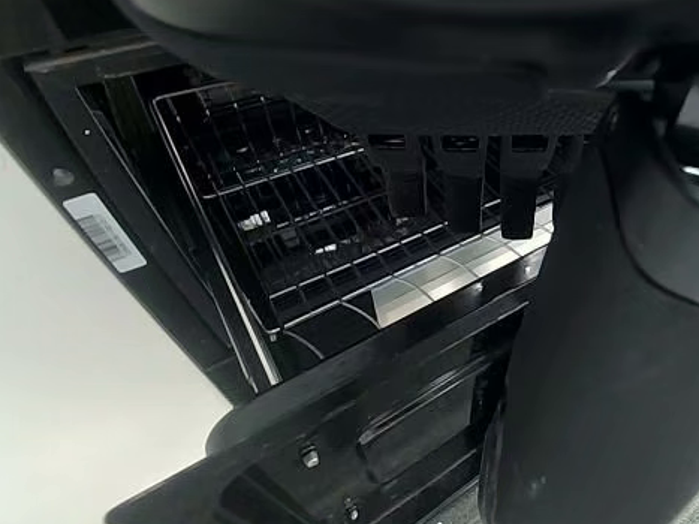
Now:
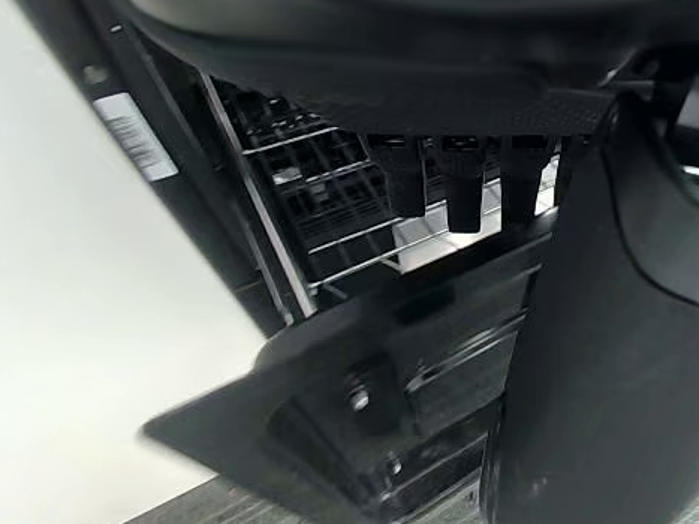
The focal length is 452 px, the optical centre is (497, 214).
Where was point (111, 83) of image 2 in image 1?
[79, 184]
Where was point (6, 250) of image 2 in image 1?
out of view
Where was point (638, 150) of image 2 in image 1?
on the gripper
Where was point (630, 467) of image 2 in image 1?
on the gripper
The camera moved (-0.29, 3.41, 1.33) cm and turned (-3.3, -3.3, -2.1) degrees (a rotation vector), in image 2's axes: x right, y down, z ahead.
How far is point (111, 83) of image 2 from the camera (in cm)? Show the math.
Same point in image 1: (79, 184)
Lens distortion: small
Without the rotation = (79, 184) rotated by (3.3, 3.3, 2.1) degrees = (124, 146)
Disparity in y = 146 − 83 = 63 px
Pixels from centre = 146 − 214 = -68 px
Depth = (focal length × move down − pixels from centre × move ahead) ÷ disparity = (452 × 3.41 − (-68) × 1.33) ÷ 63 = (1541.32 − (-90.44)) ÷ 63 = 1631.76 ÷ 63 = 25.9 cm
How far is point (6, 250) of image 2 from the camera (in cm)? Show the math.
Same point in image 1: out of view, so can't triangulate
Depth by eye ≈ 28.9 cm
